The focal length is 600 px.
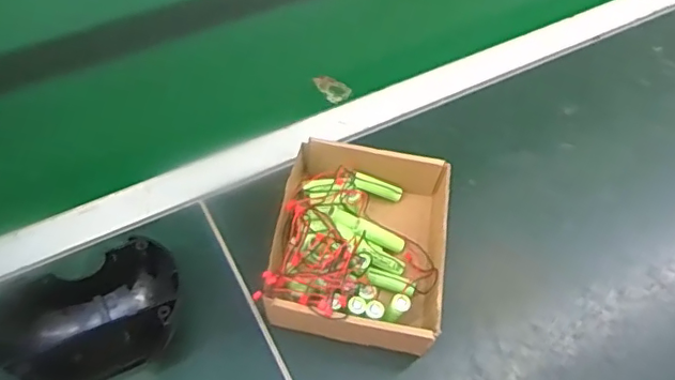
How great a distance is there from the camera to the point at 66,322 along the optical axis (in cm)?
46.0

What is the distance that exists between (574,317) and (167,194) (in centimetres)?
39.0

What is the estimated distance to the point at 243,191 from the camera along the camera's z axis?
57.9 cm

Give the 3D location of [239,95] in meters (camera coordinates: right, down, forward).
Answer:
(-0.160, -0.153, 0.956)

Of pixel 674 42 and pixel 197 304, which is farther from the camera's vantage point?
pixel 674 42

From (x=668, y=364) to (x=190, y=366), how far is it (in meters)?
0.40

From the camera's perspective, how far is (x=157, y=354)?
0.48m

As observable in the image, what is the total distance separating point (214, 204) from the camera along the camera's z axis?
0.57 metres

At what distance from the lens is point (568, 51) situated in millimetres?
698

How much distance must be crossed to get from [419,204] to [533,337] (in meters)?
0.15

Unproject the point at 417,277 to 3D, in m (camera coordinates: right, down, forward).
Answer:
(0.071, 0.078, 0.533)

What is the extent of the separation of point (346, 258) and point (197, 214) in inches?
6.52

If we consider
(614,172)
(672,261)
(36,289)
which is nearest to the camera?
(36,289)

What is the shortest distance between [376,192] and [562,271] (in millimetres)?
184

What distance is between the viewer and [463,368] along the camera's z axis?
49.7cm

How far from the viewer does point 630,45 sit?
2.353ft

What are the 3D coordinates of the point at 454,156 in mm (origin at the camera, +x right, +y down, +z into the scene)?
(119, -34, 612)

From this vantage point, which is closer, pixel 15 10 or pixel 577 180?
pixel 577 180

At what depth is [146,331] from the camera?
440mm

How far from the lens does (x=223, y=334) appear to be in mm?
493

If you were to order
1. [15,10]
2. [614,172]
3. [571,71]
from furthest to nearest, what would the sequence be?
[15,10] → [571,71] → [614,172]

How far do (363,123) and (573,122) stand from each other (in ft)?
0.76

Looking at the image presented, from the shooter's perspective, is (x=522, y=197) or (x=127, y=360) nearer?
(x=127, y=360)
